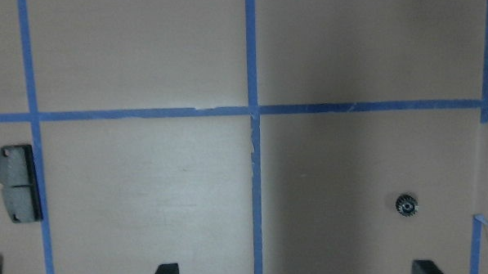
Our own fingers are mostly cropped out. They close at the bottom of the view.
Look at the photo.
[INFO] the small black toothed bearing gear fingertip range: 291 mm
